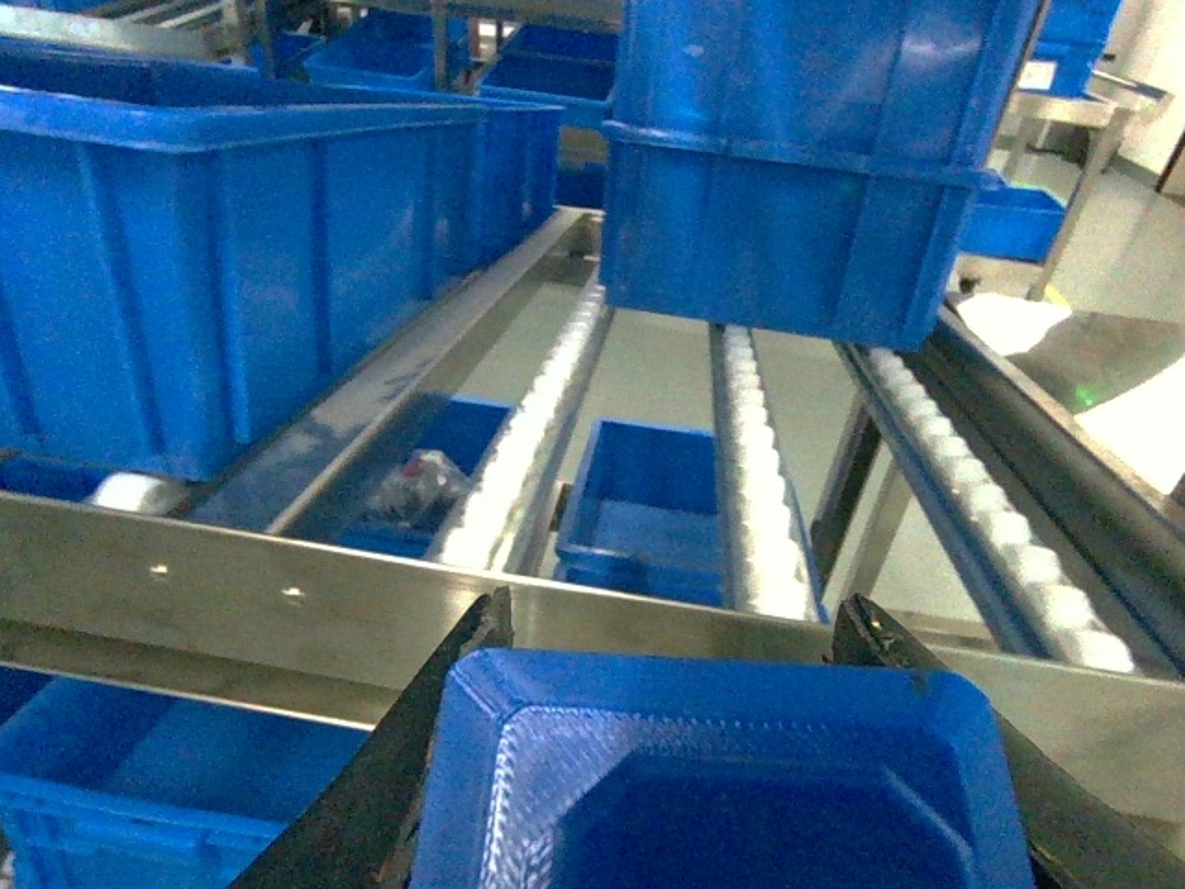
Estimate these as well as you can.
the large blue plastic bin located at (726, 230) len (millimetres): 317
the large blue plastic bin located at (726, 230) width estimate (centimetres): 16
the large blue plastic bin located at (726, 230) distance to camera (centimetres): 69
